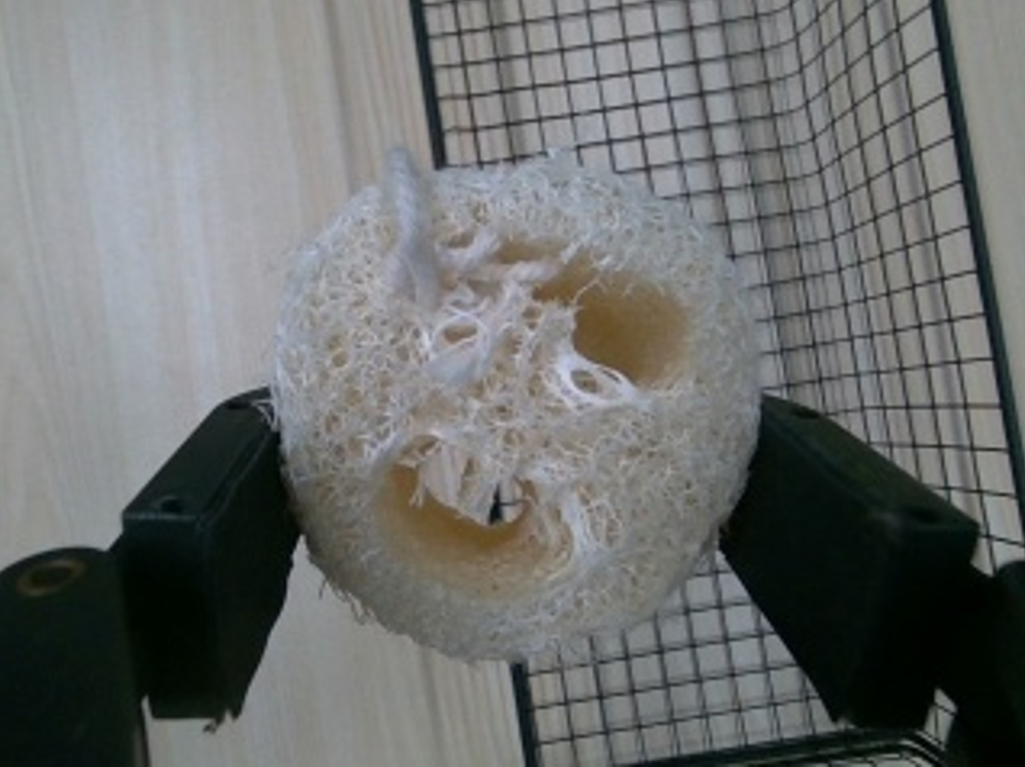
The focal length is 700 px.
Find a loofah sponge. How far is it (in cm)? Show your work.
Pixel: (514, 388)
Opposite edges: (515, 169), (515, 655)
Size in the image = 655 - 169 = 486 px
True size ~ 4.9 cm
Depth = focal length * true size / size in the image = 700 * 4.9 / 486 = 7.1 cm
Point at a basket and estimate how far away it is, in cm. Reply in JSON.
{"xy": [765, 101], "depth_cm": 27.0}
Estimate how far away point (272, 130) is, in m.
0.27
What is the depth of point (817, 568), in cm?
7.2
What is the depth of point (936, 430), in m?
0.27
